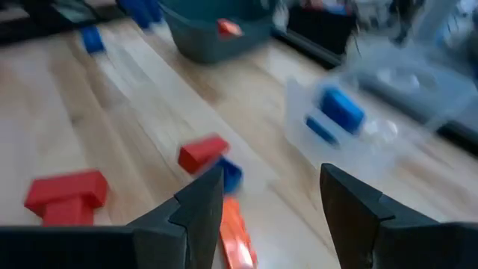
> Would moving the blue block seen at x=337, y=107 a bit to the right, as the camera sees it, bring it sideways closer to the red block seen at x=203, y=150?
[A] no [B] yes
[A]
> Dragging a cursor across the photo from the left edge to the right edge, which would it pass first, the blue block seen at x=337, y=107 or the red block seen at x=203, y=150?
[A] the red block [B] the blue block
[A]
